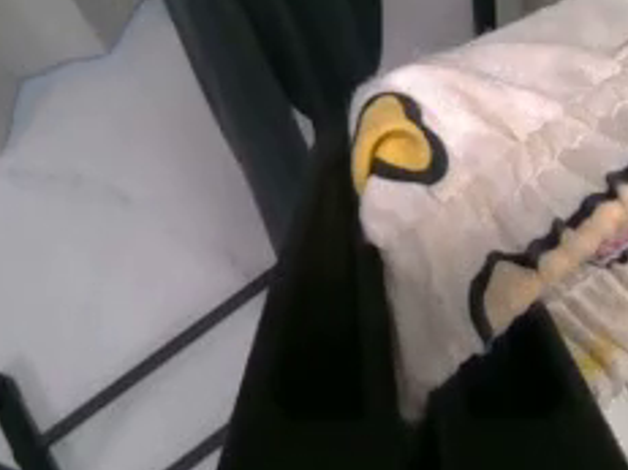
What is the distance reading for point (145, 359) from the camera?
3.925 feet

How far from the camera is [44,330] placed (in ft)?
4.116

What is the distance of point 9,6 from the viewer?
1331 mm

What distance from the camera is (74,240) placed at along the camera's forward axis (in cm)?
131.4

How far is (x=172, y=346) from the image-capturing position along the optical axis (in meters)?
1.198

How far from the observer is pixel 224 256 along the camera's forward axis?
1.256 metres

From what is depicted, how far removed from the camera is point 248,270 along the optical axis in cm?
123.7

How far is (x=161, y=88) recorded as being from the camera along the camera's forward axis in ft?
4.651

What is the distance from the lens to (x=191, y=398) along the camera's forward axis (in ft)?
3.822

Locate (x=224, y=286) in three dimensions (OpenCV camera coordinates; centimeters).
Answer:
(-12.4, 7.0, 123.5)
